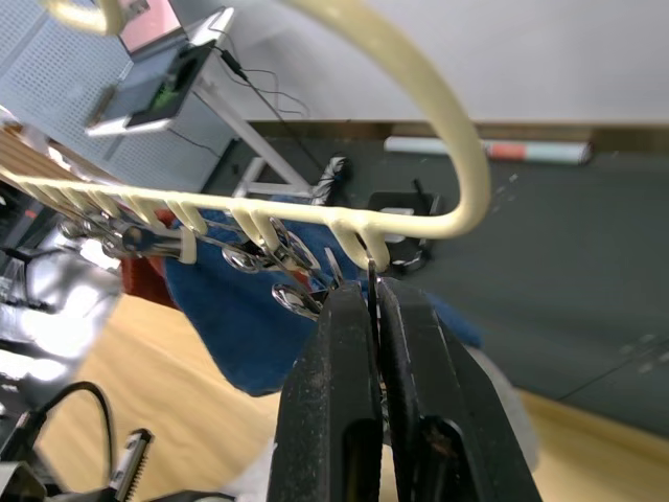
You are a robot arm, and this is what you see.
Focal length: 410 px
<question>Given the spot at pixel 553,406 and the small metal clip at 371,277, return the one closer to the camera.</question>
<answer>The small metal clip at 371,277, by the look of it.</answer>
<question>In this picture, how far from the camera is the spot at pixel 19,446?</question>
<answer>222 mm, roughly.</answer>
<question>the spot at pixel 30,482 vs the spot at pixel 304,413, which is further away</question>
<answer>It would be the spot at pixel 30,482.</answer>
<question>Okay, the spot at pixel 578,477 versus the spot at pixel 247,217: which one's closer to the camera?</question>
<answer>The spot at pixel 247,217 is nearer.</answer>
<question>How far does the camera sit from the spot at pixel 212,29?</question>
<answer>1093 mm from the camera.</answer>
